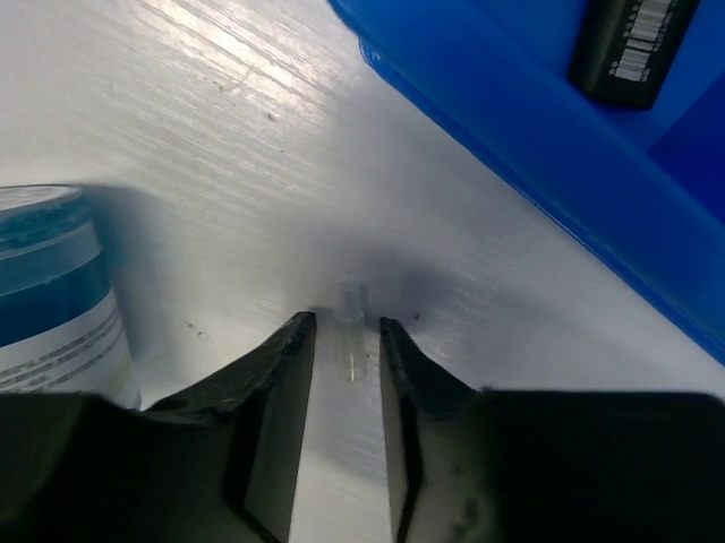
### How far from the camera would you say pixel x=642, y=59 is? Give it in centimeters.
Roughly 10.8 centimeters.

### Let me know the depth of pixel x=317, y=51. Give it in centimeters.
Approximately 12.5 centimeters.

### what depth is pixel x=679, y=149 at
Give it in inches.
Somewhere near 5.0 inches.

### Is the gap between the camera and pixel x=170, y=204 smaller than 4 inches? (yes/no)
No

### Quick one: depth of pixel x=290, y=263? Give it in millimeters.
Looks like 146 millimeters.

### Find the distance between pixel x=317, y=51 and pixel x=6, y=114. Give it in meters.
Approximately 0.095 meters.

